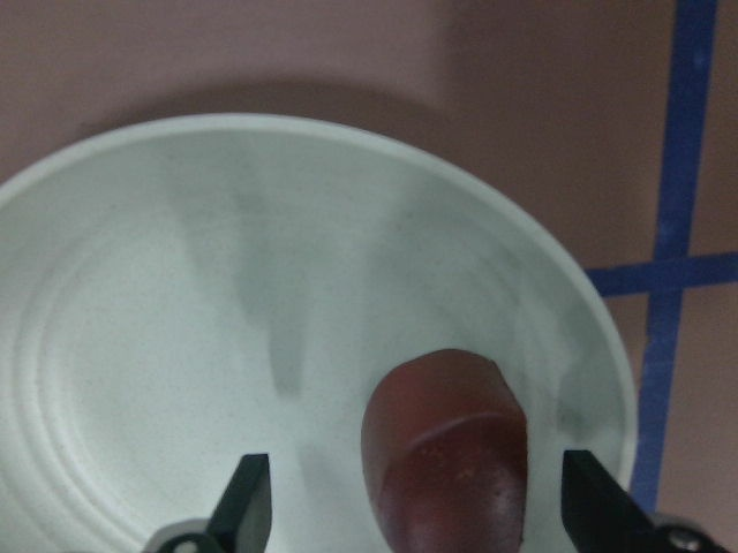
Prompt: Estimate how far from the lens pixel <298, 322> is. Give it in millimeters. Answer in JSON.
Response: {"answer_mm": 155}

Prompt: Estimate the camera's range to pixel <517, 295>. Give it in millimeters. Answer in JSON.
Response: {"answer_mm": 145}

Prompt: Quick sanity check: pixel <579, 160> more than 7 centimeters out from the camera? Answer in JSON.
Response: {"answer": true}

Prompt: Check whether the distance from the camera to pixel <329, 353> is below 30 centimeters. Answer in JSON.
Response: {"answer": true}

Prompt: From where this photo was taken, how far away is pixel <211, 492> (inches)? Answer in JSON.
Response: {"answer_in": 7.2}

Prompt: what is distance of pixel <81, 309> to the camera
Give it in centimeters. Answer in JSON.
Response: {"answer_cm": 15.1}

